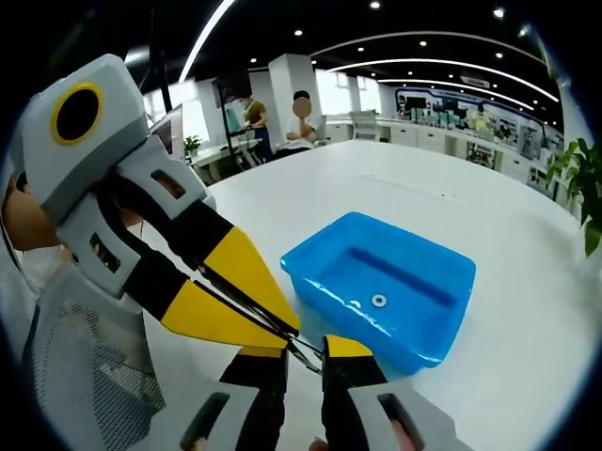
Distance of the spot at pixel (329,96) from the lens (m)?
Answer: Depth: 4.295 metres.
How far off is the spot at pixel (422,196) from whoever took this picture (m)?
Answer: About 0.374 metres from the camera.
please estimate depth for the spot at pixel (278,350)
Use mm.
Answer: About 80 millimetres.
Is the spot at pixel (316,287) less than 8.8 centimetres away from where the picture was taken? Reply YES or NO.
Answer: NO
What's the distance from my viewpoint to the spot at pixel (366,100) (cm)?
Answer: 477.3 centimetres, roughly.
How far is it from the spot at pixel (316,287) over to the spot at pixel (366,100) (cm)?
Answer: 657.4 centimetres or so.
